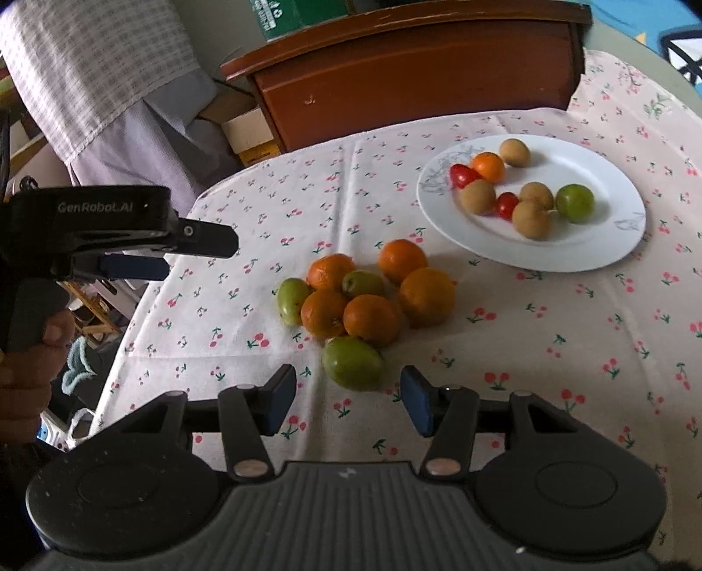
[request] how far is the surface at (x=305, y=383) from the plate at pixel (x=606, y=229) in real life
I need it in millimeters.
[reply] ~244mm
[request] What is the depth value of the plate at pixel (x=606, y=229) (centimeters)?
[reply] ~18.5cm
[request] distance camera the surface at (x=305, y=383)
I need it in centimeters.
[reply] ~19.5cm
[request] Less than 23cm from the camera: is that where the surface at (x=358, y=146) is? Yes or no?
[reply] no
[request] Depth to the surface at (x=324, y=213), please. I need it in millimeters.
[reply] ~312mm
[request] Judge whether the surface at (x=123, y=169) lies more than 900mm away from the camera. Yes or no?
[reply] no
